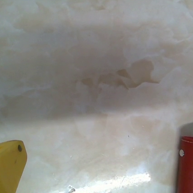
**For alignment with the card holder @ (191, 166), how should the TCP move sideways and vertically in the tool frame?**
Right 7.5 cm; down 7.4 cm

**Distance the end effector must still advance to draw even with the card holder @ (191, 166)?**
5.2 cm

